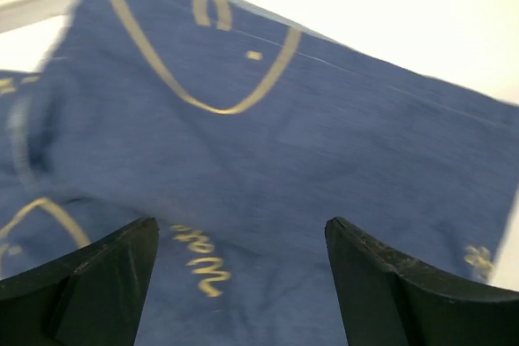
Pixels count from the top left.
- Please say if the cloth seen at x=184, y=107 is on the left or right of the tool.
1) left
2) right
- 1
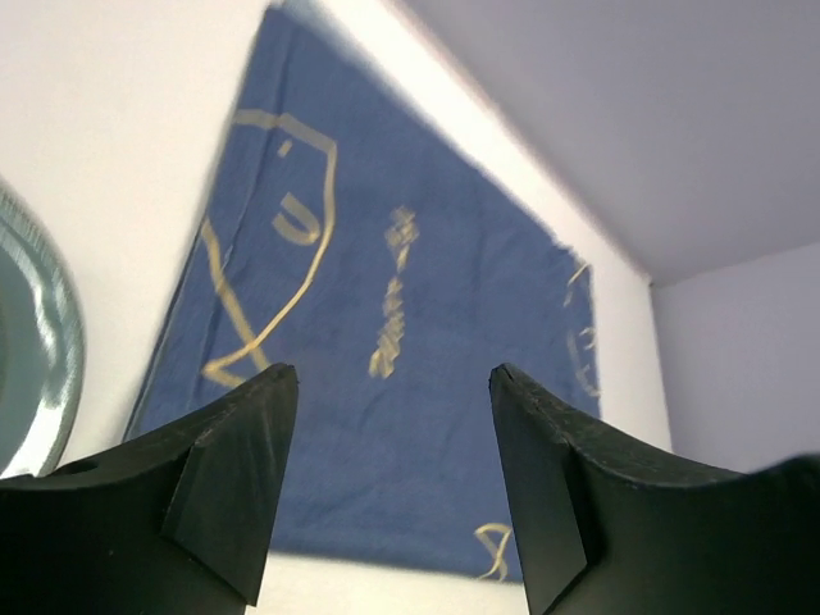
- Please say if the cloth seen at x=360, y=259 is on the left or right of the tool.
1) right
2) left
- 2
